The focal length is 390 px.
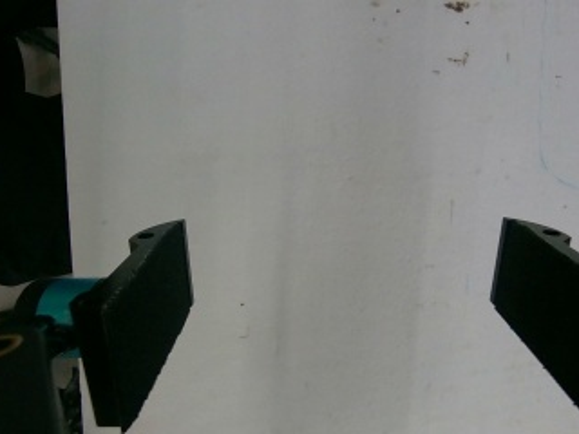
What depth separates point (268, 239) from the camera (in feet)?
0.80

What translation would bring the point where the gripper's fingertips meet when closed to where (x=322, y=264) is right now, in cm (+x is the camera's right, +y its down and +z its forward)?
(0.9, 2.4, 13.6)

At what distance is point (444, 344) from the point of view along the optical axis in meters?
0.26

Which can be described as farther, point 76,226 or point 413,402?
point 413,402

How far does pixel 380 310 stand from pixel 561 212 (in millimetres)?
143

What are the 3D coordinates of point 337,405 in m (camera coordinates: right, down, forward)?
(0.032, 0.125, 0.258)

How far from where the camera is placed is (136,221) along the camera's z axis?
0.23m

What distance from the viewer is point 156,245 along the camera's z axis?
8.4 cm

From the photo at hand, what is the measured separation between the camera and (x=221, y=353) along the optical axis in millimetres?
247

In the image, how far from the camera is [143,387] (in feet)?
0.25

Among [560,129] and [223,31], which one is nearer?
[223,31]

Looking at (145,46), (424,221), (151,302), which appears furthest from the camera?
(424,221)

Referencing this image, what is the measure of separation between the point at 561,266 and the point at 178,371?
0.22 metres

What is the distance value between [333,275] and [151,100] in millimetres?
152

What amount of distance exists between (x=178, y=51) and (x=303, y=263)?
14.6 centimetres

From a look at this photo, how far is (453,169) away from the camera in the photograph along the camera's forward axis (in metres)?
0.25

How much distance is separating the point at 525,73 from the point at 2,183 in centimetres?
40.1

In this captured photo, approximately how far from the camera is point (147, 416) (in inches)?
9.66

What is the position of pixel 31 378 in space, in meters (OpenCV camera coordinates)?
(-0.035, 0.022, 0.053)

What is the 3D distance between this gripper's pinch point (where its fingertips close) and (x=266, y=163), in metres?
0.14

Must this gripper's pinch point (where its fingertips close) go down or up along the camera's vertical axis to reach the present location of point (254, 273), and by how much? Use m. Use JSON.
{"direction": "down", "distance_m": 0.029}

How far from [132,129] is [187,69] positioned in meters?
0.05

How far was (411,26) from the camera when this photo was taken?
0.24m

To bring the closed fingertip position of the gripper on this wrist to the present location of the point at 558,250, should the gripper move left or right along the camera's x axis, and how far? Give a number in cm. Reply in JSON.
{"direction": "right", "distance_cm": 4.4}

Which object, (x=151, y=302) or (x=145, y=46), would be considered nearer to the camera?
(x=151, y=302)

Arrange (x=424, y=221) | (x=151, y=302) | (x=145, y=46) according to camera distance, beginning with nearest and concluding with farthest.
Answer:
(x=151, y=302), (x=145, y=46), (x=424, y=221)

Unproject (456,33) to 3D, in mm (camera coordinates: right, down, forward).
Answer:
(107, -117, 246)
